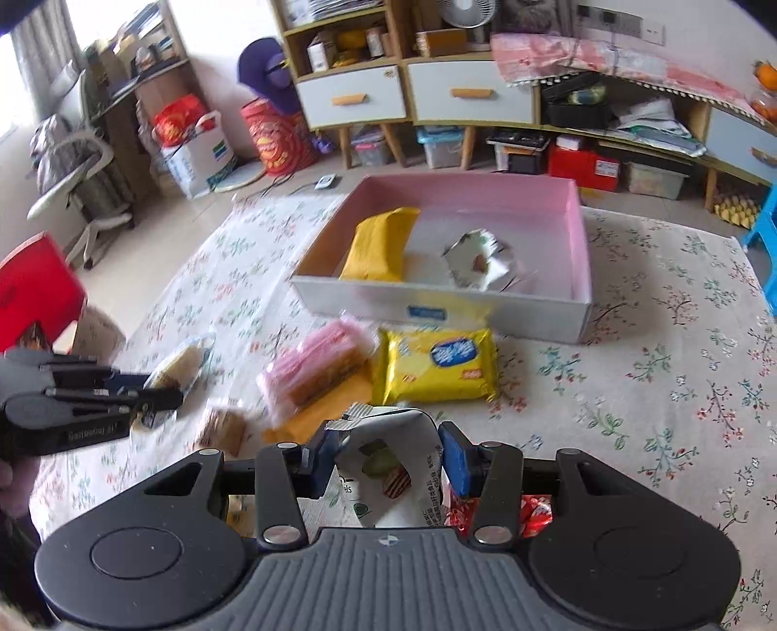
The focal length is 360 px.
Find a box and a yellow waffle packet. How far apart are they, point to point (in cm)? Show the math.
Box: pixel (441, 42), depth ≈ 74.9 cm
Yellow waffle packet: pixel (441, 364), depth ≈ 24.8 cm
Gap across the image ≈ 87.1 cm
Depth gap = 74.9 - 24.8 = 50.1 cm
Distance = √(gap across the image² + depth gap²) = √(87.1² + 50.1²) = 100.5 cm
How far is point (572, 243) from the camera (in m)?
0.325
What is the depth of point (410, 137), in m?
1.110
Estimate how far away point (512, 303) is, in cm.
24.9
